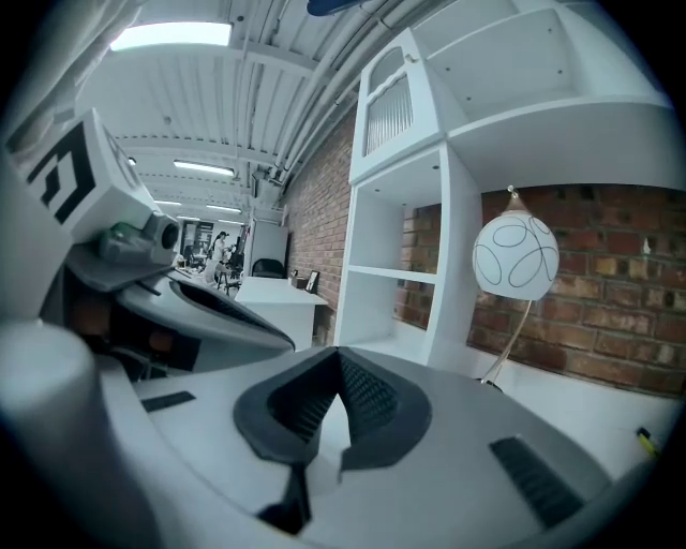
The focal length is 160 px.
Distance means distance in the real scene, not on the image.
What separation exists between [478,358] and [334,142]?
1.880 m

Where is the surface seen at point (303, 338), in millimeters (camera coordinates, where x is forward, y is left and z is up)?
(1041, 260, -476)

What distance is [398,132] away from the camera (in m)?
0.299

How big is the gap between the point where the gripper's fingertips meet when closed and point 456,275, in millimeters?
248

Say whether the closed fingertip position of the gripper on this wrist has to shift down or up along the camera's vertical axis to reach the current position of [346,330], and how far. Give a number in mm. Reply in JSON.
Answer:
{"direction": "down", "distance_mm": 132}

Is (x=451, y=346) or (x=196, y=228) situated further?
(x=196, y=228)

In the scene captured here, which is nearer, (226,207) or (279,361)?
(279,361)

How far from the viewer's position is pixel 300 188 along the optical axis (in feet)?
7.407

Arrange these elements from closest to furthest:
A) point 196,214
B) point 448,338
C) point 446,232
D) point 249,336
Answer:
point 249,336
point 446,232
point 448,338
point 196,214

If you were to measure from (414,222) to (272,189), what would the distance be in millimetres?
3609

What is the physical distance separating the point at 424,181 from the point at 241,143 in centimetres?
315.5

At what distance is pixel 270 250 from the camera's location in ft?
7.229

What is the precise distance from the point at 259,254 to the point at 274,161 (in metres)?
1.741

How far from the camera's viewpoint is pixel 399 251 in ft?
1.799

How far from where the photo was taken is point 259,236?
2115 millimetres

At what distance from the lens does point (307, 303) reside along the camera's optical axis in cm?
104.1

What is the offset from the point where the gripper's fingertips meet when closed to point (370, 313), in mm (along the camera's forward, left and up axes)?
(396, -98, -91)

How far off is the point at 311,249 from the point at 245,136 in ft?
7.413

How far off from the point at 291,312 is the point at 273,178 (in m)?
2.772

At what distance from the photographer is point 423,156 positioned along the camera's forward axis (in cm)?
25.7

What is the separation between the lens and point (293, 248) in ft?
7.193

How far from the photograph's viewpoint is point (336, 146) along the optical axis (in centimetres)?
133.6

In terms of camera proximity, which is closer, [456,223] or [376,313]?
[456,223]

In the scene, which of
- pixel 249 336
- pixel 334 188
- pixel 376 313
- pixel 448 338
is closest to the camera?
pixel 249 336

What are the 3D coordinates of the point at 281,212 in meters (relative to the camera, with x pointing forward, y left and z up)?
(2.979, 1.188, 1.100)

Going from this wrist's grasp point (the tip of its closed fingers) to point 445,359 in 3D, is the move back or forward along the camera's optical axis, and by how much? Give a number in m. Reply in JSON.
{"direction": "forward", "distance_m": 0.163}

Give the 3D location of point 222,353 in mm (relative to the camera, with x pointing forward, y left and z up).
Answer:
(62, 57, -40)
